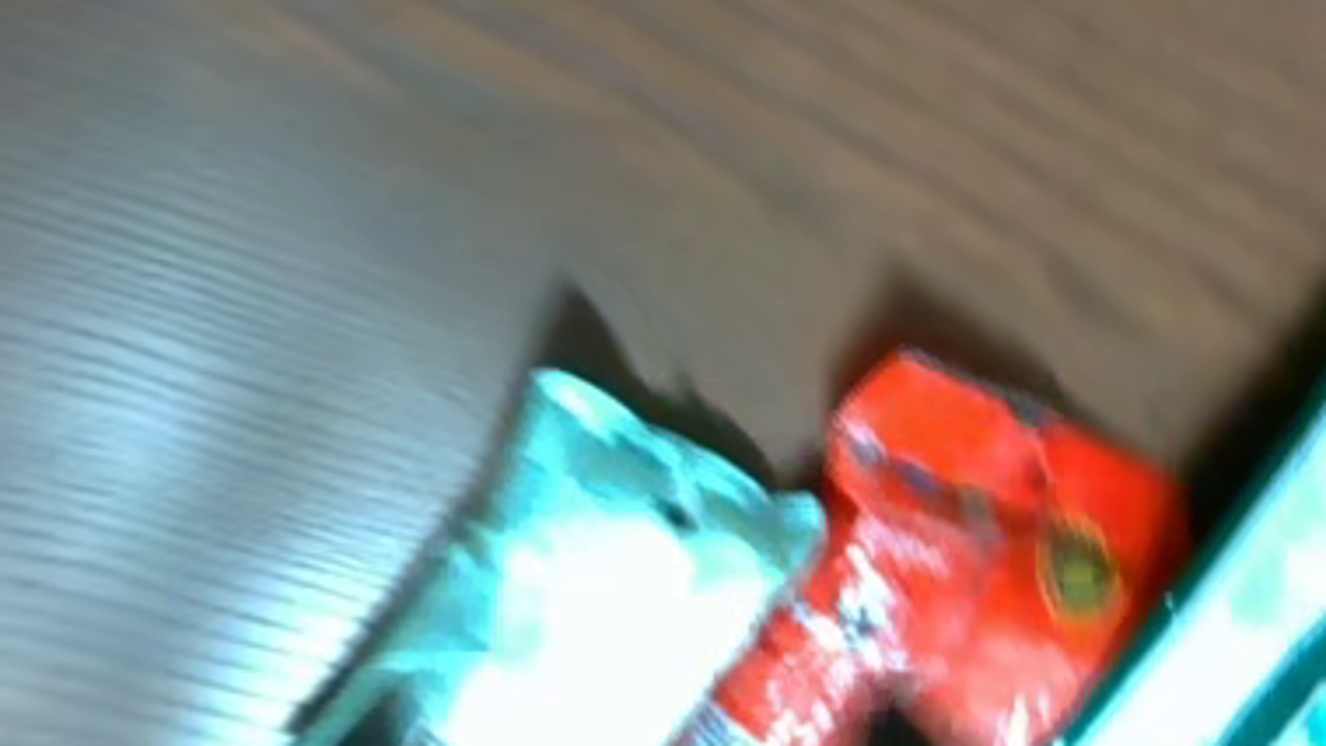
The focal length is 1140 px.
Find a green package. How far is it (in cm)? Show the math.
Pixel: (628, 555)
Edge pixels: (438, 559), (684, 720)
Apparent size = sqrt((684 - 438)^2 + (720 - 559)^2) = 294 px
Physical size: about 7.4 cm
Distance = focal length * physical size / apparent size = 1140 * 7.4 / 294 = 28.7 cm
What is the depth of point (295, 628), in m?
0.291
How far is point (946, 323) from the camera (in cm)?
29.3
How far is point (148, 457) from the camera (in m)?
0.271
